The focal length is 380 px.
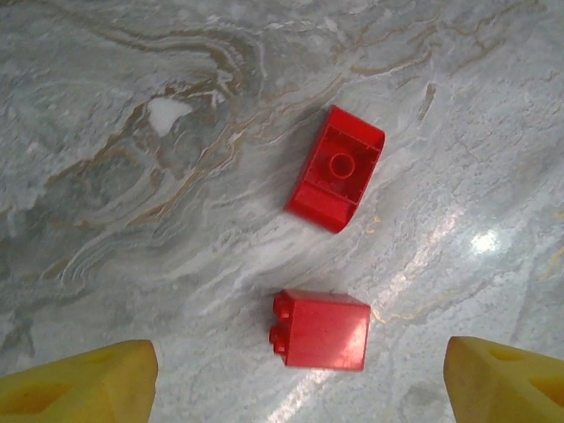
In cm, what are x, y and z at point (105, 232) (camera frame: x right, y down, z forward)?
(-8.8, 1.0, 19.0)

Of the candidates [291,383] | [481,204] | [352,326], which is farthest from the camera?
[481,204]

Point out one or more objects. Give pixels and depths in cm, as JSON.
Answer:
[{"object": "worktop", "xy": [126, 180], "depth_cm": 19.3}]

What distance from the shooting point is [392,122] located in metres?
0.217

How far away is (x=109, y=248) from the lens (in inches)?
7.50

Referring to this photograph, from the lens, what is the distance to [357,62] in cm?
21.5

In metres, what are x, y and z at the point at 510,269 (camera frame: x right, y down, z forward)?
(0.142, 0.036, 0.226)

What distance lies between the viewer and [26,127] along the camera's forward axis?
187mm

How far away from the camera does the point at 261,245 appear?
0.203 metres

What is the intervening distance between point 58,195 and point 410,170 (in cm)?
18.8

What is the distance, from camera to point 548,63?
0.775 feet

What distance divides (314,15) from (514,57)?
13.1 cm

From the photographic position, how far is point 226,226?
200 millimetres

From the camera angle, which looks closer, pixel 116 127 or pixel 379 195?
pixel 116 127

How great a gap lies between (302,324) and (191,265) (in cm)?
6.6

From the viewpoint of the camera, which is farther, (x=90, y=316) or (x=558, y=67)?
(x=558, y=67)

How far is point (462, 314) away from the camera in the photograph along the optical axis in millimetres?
220

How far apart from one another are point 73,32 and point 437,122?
203mm
